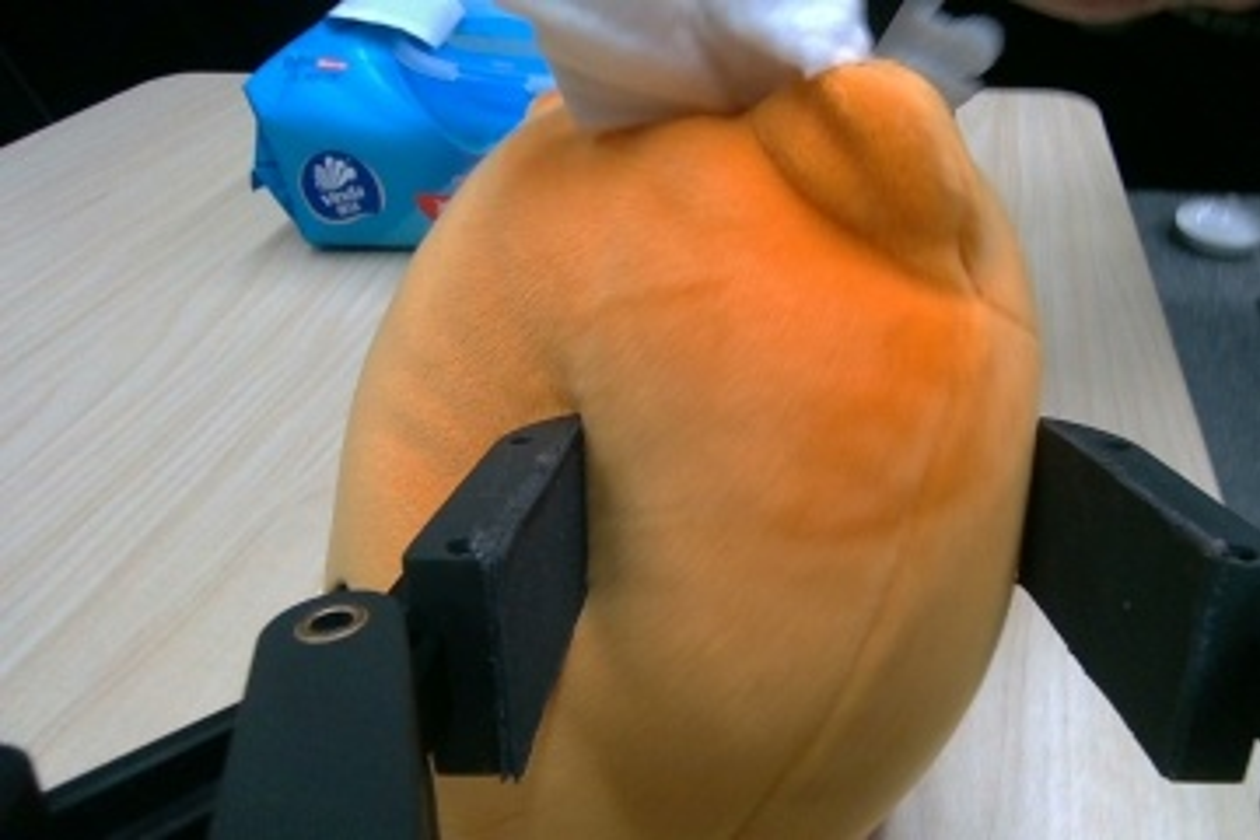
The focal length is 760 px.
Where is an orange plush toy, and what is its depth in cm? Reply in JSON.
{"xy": [729, 278], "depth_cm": 9.9}
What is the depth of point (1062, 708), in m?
0.163
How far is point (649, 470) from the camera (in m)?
0.086
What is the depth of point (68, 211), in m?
0.365
